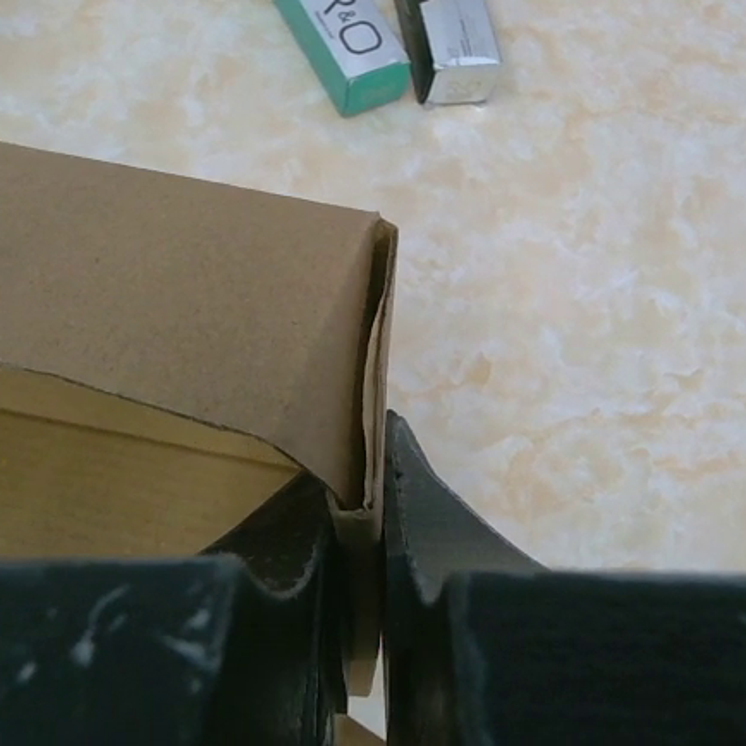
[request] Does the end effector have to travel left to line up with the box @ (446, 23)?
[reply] no
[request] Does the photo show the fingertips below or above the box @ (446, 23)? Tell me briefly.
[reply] The fingertips appear below the box @ (446, 23) in the photo.
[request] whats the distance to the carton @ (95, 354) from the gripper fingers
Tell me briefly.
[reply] Around 2.6 inches, I'd say.
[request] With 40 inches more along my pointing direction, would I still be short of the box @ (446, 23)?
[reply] no
